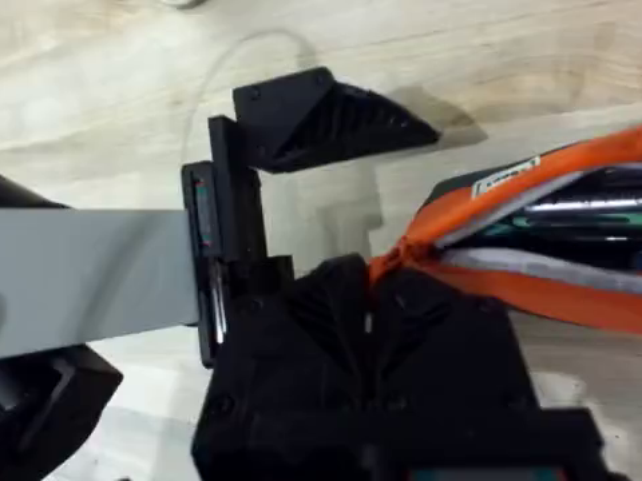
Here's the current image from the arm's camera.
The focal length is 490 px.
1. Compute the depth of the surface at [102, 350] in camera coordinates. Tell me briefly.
51.2 centimeters, roughly.
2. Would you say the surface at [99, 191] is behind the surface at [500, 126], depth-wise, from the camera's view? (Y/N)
Y
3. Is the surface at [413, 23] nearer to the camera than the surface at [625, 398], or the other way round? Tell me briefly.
The surface at [625, 398], by the look of it.
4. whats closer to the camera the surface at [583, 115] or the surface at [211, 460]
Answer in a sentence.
It's the surface at [211, 460].
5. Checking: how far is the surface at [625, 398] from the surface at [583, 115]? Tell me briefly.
Just about 16.1 centimeters.
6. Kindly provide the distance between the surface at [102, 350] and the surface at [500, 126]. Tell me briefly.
43.4 centimeters or so.
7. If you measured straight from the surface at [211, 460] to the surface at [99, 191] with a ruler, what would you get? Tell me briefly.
approx 45.0 centimeters
